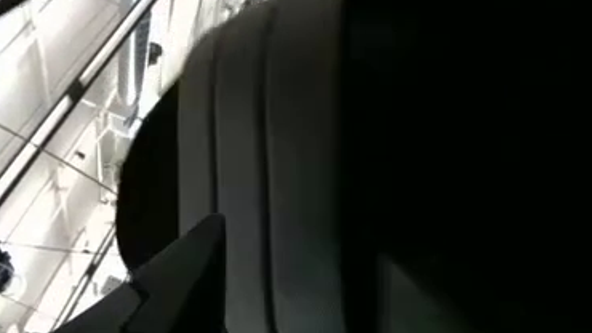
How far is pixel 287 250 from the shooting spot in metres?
0.103

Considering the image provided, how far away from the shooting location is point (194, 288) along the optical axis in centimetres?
7.1

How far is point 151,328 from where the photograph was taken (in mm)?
60

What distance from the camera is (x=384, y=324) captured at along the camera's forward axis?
0.293ft

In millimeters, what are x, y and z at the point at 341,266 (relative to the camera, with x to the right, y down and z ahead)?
(8, 18, 94)

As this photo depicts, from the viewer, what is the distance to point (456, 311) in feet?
0.224

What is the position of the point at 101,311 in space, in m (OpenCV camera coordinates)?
(-0.024, 0.018, 0.063)

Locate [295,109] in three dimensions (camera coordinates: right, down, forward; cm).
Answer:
(0.0, -1.1, 9.6)

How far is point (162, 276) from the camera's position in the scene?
0.074 meters

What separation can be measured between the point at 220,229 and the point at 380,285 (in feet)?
0.098

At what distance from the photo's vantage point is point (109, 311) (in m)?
0.063

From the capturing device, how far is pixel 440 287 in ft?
0.245

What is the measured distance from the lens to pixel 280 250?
104 mm
